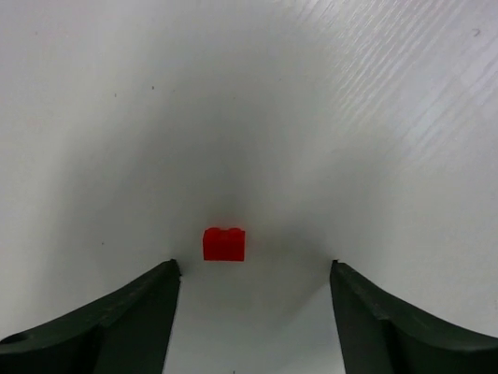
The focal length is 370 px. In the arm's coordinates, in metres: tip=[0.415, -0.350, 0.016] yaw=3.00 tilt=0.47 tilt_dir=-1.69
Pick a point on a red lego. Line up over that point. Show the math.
Red lego: at (223, 245)
Going straight down, the gripper lands at: (253, 268)
Gap right in the image ≈ -0.010 m
Gap up in the image ≈ 0.014 m
Image right, in the arm's axes = (cos(yaw), sin(yaw)) = (cos(3.00), sin(3.00)) = (-0.990, 0.141)
Image up, in the arm's axes = (-sin(yaw), cos(yaw)) = (-0.141, -0.990)
Move = gap right × image right + gap up × image up = -0.010 × (-0.990, 0.141) + 0.014 × (-0.141, -0.990) = (0.008, -0.015) m
New position = tip + move = (0.415, -0.350) + (0.008, -0.015) = (0.423, -0.365) m
Distance to move = √(0.008² + (-0.015)²) = 0.017 m
Lined up to begin with (within 0.02 m)? 0.017 < 0.02, so yes
